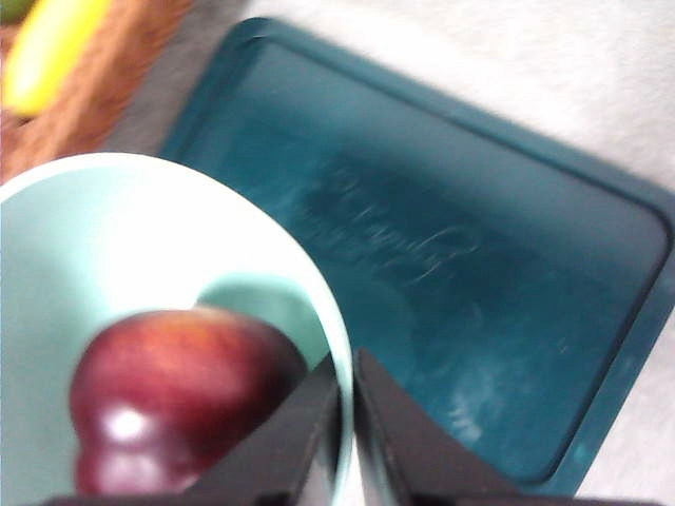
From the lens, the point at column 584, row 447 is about 216 millimeters away.
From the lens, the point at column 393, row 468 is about 73 millimeters away.
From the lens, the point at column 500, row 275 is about 232 millimeters away.
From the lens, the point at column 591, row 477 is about 219 millimeters away.
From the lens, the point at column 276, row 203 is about 258 millimeters away.
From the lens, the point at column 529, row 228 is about 232 millimeters away.
